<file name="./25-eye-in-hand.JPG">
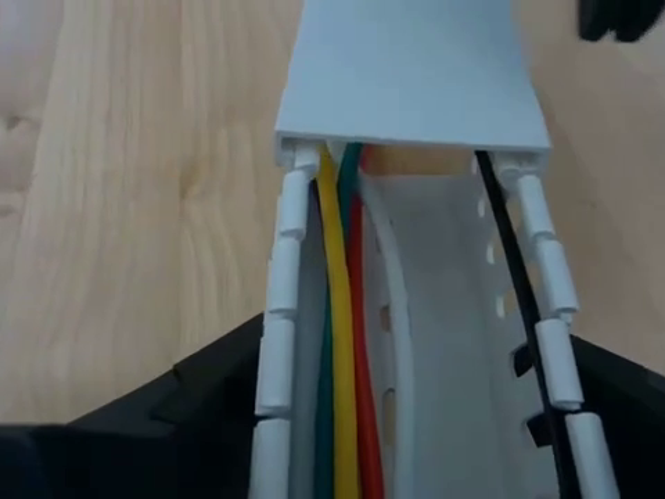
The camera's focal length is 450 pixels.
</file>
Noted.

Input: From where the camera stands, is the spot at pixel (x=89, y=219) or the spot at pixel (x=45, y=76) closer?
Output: The spot at pixel (x=89, y=219)
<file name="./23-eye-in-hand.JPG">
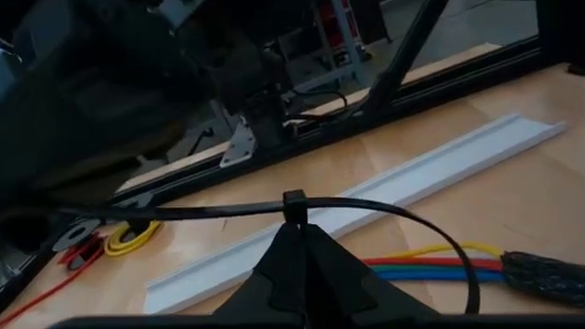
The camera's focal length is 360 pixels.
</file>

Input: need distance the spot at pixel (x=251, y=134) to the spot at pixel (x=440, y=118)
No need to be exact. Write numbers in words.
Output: Twenty-seven centimetres
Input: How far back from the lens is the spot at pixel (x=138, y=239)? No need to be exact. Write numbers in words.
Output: Forty-three centimetres
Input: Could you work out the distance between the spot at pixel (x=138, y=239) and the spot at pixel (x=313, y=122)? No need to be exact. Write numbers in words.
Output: Twenty-eight centimetres
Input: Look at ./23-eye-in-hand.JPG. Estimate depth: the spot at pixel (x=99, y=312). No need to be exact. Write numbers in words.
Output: Thirty-four centimetres
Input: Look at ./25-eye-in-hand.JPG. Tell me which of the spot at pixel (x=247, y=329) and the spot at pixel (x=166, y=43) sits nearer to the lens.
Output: The spot at pixel (x=247, y=329)
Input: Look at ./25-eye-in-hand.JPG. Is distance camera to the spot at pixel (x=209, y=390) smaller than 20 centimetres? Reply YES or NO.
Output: YES
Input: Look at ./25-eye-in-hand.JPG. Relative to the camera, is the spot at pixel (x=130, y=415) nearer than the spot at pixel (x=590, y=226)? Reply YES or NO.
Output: YES
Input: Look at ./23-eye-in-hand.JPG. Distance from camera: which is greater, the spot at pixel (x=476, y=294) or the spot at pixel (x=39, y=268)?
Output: The spot at pixel (x=39, y=268)
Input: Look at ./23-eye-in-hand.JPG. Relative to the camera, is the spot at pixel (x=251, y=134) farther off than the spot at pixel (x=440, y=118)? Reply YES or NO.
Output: YES
